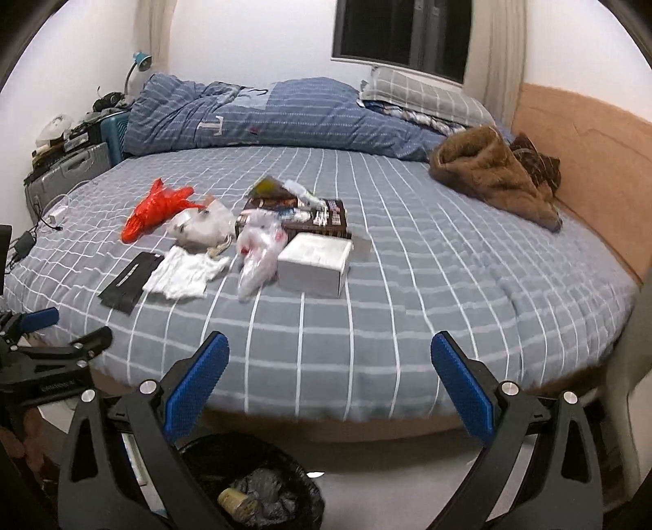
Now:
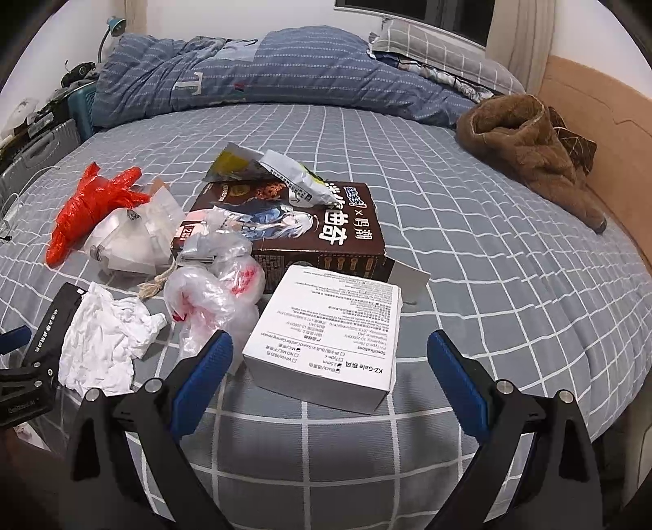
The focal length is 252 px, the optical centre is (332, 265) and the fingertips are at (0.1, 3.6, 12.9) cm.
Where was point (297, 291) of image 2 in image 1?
[302, 240]
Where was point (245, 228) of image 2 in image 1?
[276, 217]
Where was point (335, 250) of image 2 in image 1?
[321, 228]
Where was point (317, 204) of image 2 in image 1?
[313, 208]
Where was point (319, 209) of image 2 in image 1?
[313, 210]
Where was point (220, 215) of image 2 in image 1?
[261, 212]
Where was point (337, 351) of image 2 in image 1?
[318, 257]
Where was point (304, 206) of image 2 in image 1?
[306, 209]
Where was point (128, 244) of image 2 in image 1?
[202, 225]
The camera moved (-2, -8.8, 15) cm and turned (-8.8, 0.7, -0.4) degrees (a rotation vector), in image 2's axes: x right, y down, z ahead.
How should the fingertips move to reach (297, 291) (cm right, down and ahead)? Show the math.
Match in image 1: (302, 240)
Lens distortion: small
Without the rotation = (302, 240) rotated by (8.8, -0.7, 0.4) degrees = (298, 200)
Disparity in y = 200 - 291 = -91 px
Pixels from centre = 200 - 265 = -65 px
Depth = (focal length · move down - pixels from centre · move ahead) / disparity = (252 · (-8.8) - (-65) · 15) / (-91) = (-2217.6 - (-975)) / (-91) = -1242.6 / (-91) = 13.7 cm
Right of the camera = (x - centre x) · depth / focal length = (297 - 332) · 13.7 / 252 = -1.9 cm
Down from the camera = (y - centre y) · depth / focal length = (291 - 265) · 13.7 / 252 = 1.4 cm
Offset = (right, down, depth) - fingertips = (-1.9, 1.4, 13.7) - (0.1, 3.6, 12.9) = (-2.0, -2.2, 0.8) cm
Between the fingers? no
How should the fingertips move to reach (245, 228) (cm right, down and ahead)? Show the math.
Match in image 1: (276, 217)
Lens distortion: small
Without the rotation = (276, 217) rotated by (8.8, -0.7, 0.4) degrees = (271, 175)
Disparity in y = 175 - 228 = -53 px
Pixels from centre = 175 - 265 = -90 px
Depth = (focal length · move down - pixels from centre · move ahead) / disparity = (252 · (-8.8) - (-90) · 15) / (-53) = (-2217.6 - (-1350)) / (-53) = -867.6 / (-53) = 16.4 cm
Right of the camera ≈ -6.0 cm
Down from the camera ≈ -2.5 cm
Offset = (right, down, depth) - fingertips = (-6.0, -2.5, 16.4) - (0.1, 3.6, 12.9) = (-6.1, -6.1, 3.5) cm
Between the fingers? no
